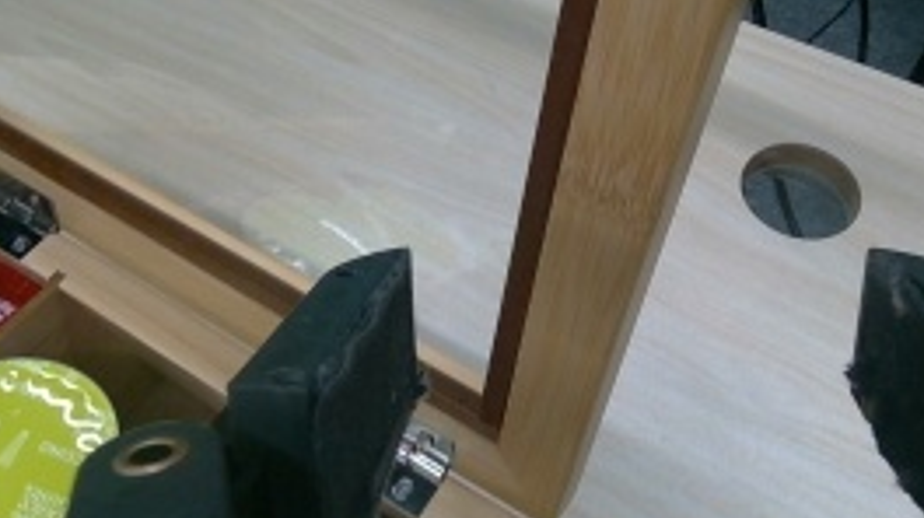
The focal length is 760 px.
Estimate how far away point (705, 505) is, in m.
0.248
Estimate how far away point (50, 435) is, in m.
0.185
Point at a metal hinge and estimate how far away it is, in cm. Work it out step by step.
Position in the image: (425, 453)
Edge pixels: (403, 505), (434, 435)
Size in the image = √((434 − 403)² + (505 − 435)²) = 77 px
Real size ≈ 1.8 cm
Depth = focal length × real size / size in the image = 760 × 1.8 / 77 = 17.8 cm
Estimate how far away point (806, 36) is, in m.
1.274
